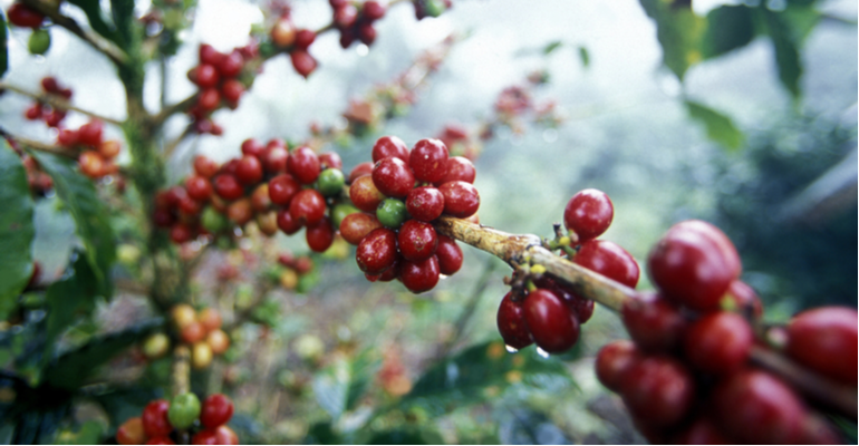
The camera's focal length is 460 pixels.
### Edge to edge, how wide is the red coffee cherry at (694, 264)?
15 mm

